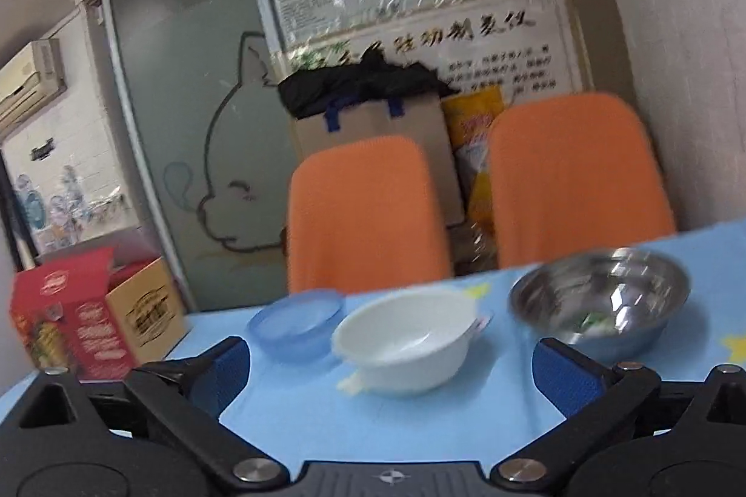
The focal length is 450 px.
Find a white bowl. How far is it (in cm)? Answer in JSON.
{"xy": [405, 343], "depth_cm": 38.9}
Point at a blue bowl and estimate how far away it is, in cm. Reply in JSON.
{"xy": [280, 321], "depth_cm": 45.7}
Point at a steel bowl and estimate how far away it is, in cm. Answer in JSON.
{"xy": [607, 302], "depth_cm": 34.1}
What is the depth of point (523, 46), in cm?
122.5
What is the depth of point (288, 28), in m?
1.338
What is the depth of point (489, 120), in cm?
124.5
